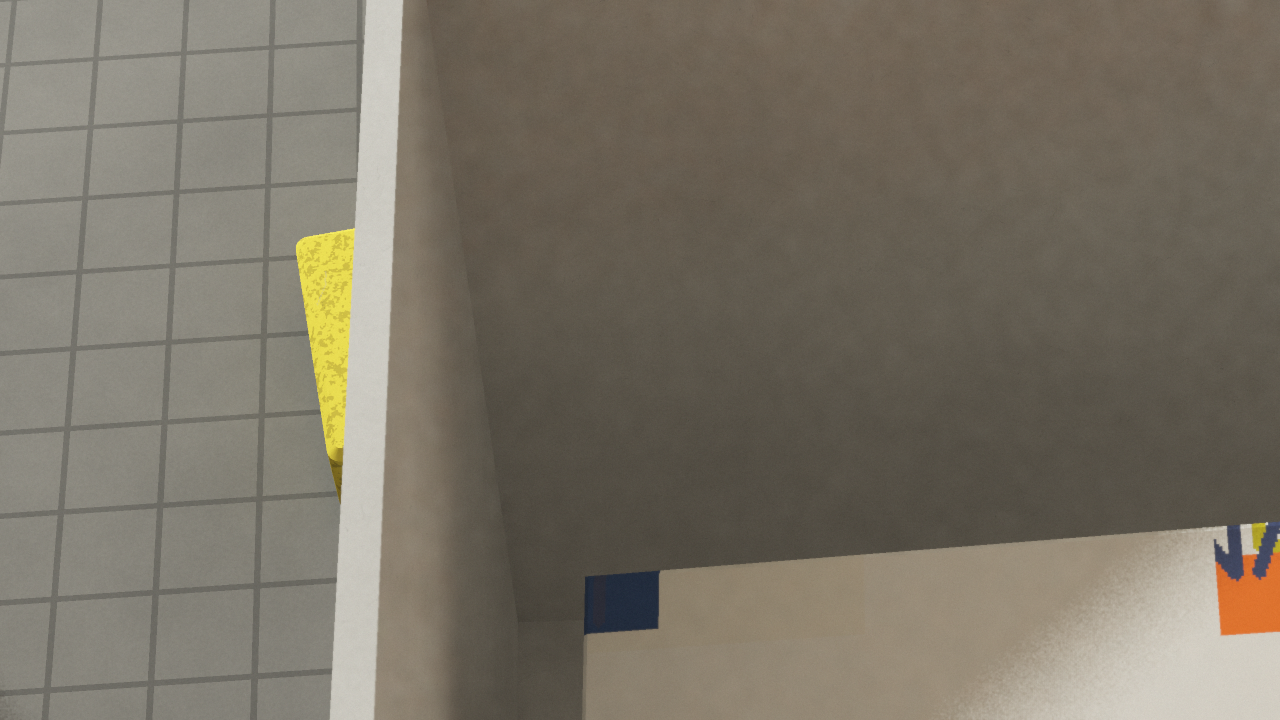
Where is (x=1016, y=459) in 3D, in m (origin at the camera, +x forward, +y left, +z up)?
(0.490, -0.071, -0.019)

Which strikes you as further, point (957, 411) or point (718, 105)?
point (957, 411)

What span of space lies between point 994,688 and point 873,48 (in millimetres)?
100

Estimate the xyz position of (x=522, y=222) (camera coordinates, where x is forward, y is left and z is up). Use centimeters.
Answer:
(42.5, 1.9, 2.3)

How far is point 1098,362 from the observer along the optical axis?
0.46m

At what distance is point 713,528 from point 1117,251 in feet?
0.36

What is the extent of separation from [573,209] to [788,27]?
0.06 metres

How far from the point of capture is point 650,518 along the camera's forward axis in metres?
0.51

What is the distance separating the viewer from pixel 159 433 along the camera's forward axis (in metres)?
0.57

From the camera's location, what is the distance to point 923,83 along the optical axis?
0.40 metres

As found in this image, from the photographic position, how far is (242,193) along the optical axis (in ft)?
2.00

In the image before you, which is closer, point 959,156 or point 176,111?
point 959,156

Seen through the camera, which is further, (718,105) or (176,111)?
(176,111)

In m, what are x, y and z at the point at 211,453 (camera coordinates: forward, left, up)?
(0.568, 0.094, -0.020)

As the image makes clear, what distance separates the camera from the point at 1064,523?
0.51m

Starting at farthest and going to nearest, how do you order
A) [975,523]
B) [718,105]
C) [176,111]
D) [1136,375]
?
[176,111]
[975,523]
[1136,375]
[718,105]

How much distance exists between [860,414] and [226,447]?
0.16m

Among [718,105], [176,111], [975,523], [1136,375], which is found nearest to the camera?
[718,105]

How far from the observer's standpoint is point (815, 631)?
365mm

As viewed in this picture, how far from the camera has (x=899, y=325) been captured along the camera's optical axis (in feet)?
1.48

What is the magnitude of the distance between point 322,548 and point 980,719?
0.23m

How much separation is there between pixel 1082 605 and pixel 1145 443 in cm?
13.6

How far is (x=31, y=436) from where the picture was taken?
22.52 inches
